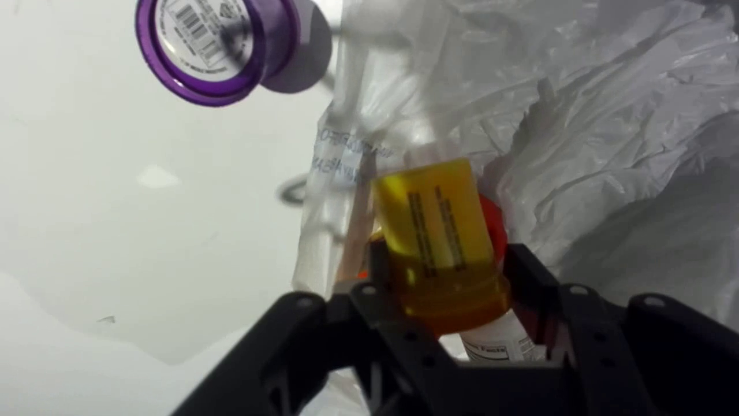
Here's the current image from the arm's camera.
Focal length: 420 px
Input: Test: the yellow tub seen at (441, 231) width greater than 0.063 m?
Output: no
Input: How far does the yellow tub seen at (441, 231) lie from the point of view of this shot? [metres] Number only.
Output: 0.150
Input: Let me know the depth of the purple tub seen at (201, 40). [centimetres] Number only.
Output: 14.9
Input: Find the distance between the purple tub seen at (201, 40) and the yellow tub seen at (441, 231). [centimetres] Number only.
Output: 10.8
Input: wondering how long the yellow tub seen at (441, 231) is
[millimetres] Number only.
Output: 60
